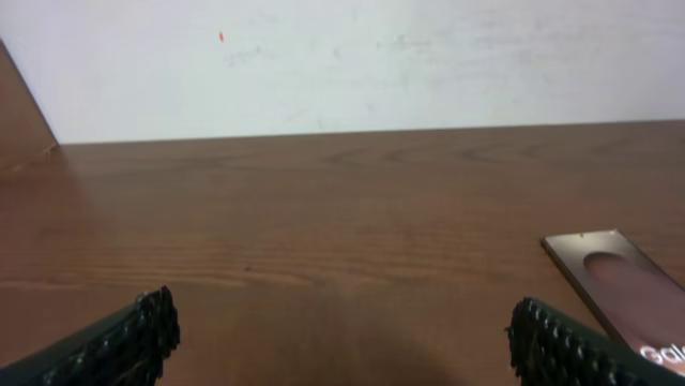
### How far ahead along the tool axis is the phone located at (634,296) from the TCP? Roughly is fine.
~14cm

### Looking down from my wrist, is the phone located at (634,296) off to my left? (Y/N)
N

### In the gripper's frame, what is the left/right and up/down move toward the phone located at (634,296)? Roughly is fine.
right by 23cm, then down by 12cm

